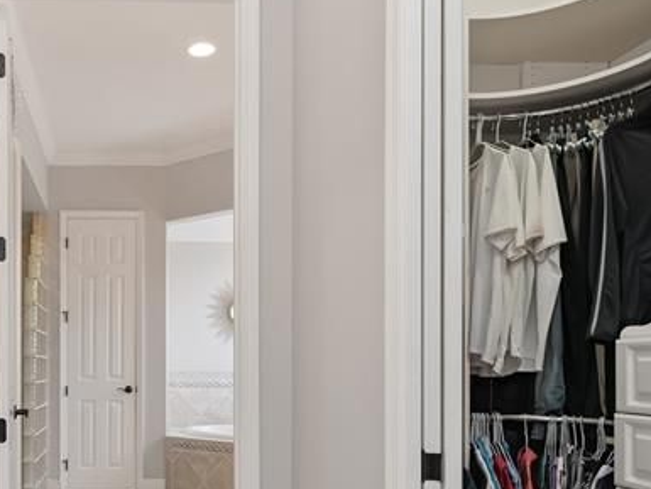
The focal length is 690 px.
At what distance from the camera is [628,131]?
2.59 m

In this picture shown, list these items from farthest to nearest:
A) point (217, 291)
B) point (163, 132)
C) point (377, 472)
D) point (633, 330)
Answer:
1. point (217, 291)
2. point (163, 132)
3. point (633, 330)
4. point (377, 472)

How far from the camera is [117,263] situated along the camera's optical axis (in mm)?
5841

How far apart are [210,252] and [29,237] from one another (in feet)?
8.45

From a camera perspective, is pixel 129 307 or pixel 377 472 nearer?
pixel 377 472

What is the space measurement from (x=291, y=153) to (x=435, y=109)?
917 mm

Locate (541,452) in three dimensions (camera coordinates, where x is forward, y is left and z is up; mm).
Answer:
(2594, -710, -740)

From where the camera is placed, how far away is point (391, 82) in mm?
1643

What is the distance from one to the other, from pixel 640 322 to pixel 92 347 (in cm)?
441

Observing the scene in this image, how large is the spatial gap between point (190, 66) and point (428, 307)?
10.9 ft

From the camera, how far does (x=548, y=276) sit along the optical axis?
8.44ft

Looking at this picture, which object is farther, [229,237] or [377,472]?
[229,237]

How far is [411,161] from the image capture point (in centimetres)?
159

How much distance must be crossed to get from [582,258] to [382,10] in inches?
49.3

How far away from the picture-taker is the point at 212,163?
232 inches

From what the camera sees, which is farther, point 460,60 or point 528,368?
point 528,368

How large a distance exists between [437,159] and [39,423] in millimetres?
4344

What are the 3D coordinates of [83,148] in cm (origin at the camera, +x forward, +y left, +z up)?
(574, 205, 81)

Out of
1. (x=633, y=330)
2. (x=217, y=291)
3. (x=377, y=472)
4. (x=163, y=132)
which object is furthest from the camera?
(x=217, y=291)

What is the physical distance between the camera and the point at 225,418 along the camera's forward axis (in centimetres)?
726

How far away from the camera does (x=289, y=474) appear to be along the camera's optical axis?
2.28m

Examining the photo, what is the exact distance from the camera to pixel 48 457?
5.23 meters

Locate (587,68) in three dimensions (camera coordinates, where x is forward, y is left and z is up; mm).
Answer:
(3103, -899, 609)
